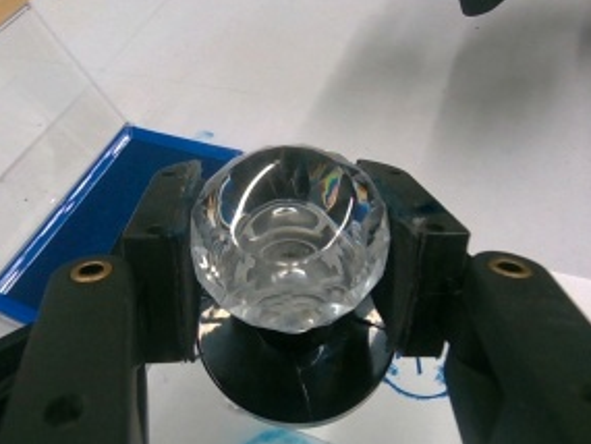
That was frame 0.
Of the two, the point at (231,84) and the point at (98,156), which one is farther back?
the point at (231,84)

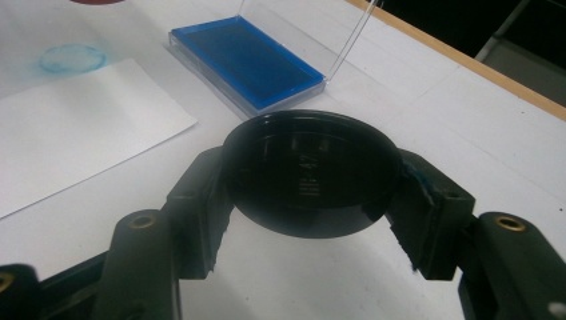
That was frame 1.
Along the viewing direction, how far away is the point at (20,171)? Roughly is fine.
approximately 17 cm

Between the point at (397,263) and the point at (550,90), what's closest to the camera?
the point at (397,263)

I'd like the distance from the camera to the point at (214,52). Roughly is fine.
approximately 27 cm

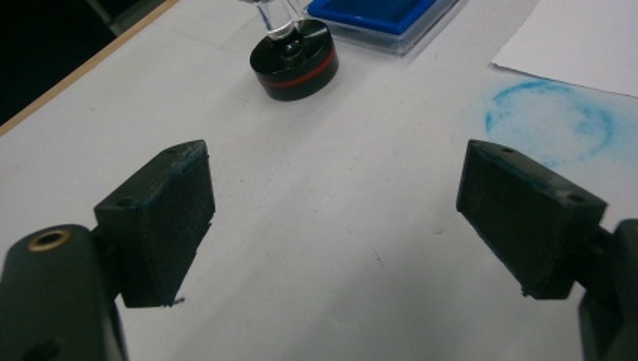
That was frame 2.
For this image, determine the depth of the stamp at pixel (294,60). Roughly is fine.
approximately 19 cm

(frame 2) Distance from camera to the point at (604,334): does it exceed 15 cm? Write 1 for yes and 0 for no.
0

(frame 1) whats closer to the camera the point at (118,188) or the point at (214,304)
the point at (214,304)

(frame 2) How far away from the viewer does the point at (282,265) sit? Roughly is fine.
approximately 14 cm

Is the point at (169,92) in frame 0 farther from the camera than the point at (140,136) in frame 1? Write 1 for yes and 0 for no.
1

